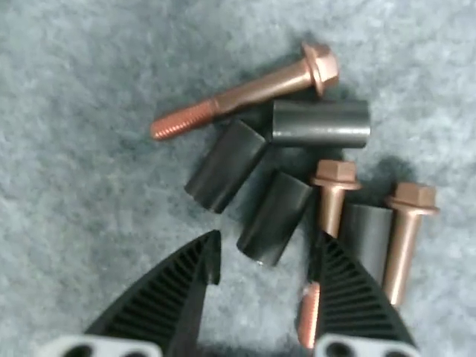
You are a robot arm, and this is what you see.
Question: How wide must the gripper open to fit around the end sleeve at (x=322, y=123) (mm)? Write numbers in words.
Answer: fifteen millimetres

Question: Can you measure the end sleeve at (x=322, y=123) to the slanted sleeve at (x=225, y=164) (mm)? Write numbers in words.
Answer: thirty-seven millimetres

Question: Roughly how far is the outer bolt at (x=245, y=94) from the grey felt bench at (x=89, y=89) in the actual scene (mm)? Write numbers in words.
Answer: sixty-five millimetres

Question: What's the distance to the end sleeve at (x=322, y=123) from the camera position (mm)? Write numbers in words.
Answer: one hundred sixteen millimetres

